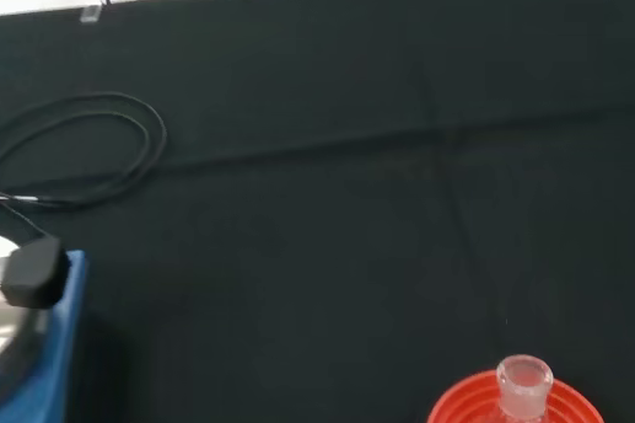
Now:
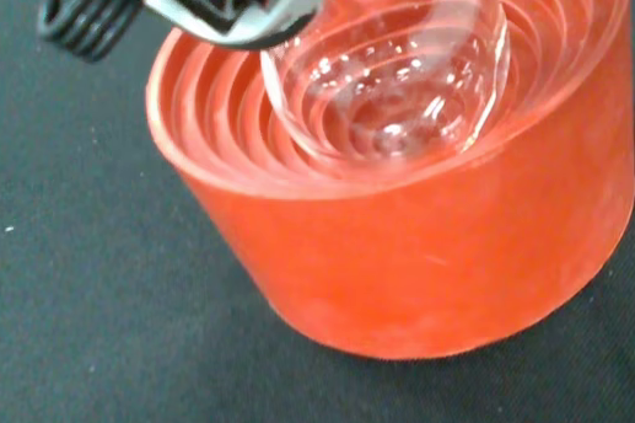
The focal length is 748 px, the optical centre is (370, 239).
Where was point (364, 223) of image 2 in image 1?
out of view
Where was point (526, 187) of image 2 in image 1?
out of view
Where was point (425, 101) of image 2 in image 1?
out of view
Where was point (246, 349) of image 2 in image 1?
out of view
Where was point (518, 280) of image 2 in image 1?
out of view
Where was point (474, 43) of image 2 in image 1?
out of view
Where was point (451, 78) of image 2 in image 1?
out of view
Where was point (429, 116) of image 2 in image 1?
out of view
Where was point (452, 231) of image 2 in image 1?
out of view
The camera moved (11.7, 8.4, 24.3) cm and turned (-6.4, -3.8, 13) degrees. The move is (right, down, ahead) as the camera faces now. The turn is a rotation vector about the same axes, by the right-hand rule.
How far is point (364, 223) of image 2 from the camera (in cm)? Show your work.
Match in image 1: out of view, so can't triangulate
Depth by eye ≈ 12.1 cm
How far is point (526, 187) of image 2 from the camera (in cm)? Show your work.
Match in image 1: out of view, so can't triangulate
Depth by eye ≈ 12.4 cm
